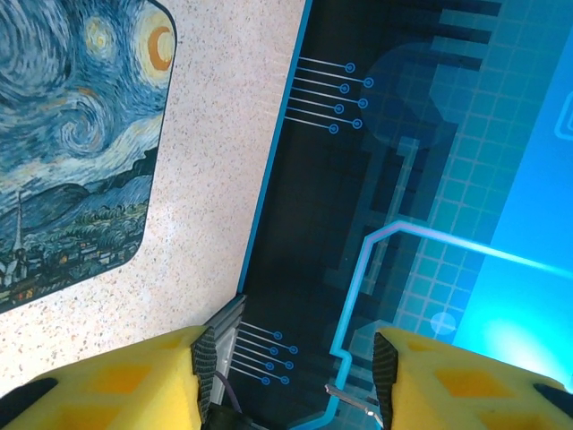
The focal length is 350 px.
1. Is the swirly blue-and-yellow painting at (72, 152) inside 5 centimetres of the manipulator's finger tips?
No.
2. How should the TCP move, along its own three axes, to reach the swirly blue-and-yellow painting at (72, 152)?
8.5 centimetres to the left, 3.4 centimetres up, 6.0 centimetres forward.
